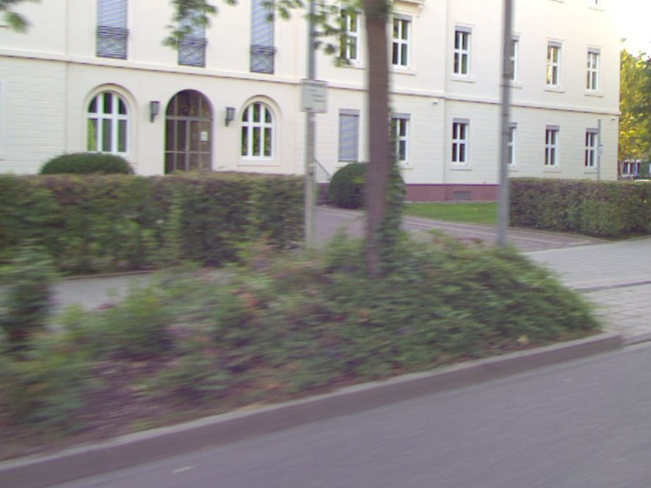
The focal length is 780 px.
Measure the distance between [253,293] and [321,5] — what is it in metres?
4.25

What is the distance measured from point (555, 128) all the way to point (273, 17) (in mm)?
31326

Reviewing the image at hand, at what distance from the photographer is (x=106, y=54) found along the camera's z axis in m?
26.2

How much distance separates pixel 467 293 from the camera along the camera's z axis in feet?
22.5

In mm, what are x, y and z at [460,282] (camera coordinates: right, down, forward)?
(1226, 330, 7063)

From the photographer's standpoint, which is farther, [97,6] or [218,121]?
[218,121]

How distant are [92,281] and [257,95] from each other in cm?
1989

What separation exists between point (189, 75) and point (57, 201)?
18.1 m

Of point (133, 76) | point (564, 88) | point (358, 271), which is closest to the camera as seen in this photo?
point (358, 271)

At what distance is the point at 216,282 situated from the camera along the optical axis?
6791mm

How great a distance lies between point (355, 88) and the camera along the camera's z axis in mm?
31197

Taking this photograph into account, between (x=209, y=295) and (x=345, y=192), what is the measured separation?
19392 mm

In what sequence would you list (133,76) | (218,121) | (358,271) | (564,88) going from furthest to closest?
(564,88)
(218,121)
(133,76)
(358,271)

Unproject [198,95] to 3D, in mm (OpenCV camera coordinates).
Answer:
(-4466, -5092, 27989)

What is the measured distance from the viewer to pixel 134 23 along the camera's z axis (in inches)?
1039

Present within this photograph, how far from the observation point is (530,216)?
20222 mm

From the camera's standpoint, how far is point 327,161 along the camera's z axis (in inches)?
1211

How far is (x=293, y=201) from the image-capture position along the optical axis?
40.9 ft

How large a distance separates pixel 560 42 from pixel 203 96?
19.4 m

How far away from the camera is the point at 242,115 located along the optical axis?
29056mm

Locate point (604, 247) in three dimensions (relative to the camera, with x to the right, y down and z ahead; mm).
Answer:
(5771, 83, 15751)

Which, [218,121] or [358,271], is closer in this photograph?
[358,271]

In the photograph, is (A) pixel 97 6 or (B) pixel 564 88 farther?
(B) pixel 564 88
